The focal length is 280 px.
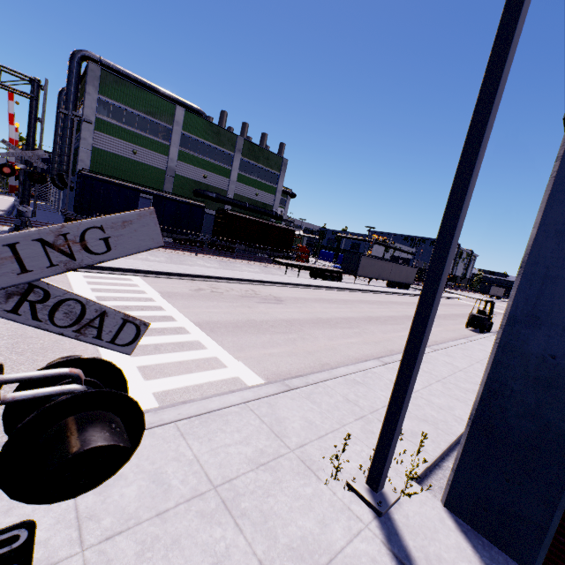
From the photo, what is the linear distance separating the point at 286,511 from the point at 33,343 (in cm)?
606

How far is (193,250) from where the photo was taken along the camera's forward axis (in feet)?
96.6

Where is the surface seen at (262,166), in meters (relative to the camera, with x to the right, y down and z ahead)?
(-2.81, -16.44, 40.00)

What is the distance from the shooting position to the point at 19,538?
3.39ft

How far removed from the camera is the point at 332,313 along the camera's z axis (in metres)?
15.2

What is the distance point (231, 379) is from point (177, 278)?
10.4 m

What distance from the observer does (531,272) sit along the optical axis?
3211mm

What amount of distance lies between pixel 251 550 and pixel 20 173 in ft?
72.1

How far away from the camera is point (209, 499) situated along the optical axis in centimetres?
310

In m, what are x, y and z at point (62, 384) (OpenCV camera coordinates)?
(-0.90, 0.42, 1.15)

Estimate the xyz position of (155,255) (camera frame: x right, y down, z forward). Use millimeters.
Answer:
(-9985, -2122, 22266)

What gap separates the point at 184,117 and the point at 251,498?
37.1 meters

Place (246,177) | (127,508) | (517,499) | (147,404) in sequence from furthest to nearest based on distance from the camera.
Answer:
(246,177) > (147,404) > (517,499) > (127,508)

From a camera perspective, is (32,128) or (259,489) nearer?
(259,489)

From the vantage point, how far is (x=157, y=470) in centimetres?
331

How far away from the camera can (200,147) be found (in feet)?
112

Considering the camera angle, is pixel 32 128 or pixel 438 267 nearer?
pixel 438 267

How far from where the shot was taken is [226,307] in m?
11.8

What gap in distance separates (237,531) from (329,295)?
19.2 m

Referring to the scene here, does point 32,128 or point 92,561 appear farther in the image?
point 32,128

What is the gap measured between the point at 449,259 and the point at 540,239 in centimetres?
103

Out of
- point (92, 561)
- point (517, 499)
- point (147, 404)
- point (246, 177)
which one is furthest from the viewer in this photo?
point (246, 177)

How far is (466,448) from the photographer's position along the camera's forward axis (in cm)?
355
